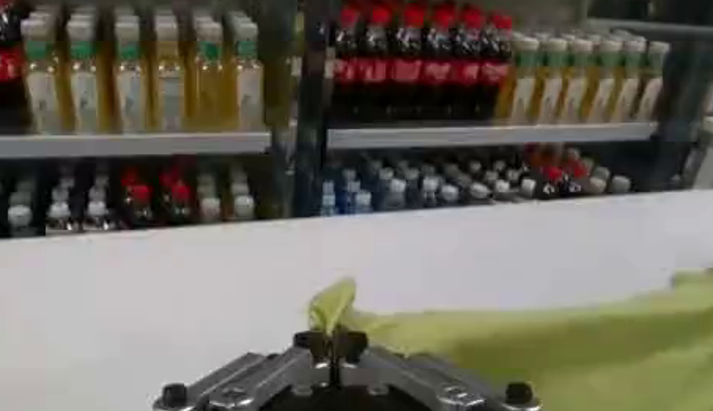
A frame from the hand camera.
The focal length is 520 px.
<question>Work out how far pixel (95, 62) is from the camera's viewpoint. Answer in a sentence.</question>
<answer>The range from the camera to pixel (95, 62) is 34.3 in.</answer>
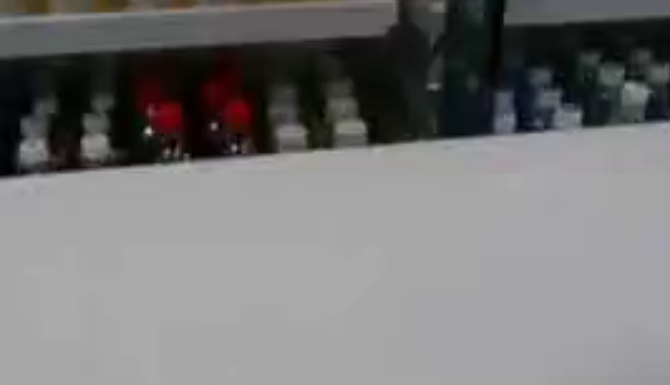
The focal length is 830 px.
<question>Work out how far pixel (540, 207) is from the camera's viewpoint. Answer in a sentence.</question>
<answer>The range from the camera to pixel (540, 207) is 14.7 in.</answer>
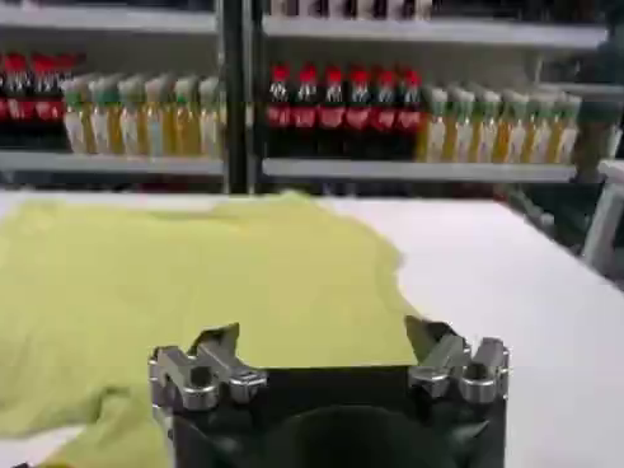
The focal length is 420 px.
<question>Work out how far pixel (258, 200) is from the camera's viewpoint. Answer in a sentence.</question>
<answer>The range from the camera to pixel (258, 200) is 26.8 in.</answer>
